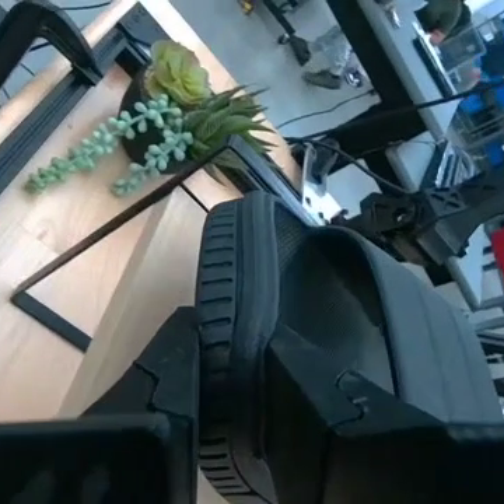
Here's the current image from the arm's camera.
How wide do my fingers need to spread to hold the small green plant at x=175, y=79?
[a] 5 cm
[b] 9 cm
Answer: a
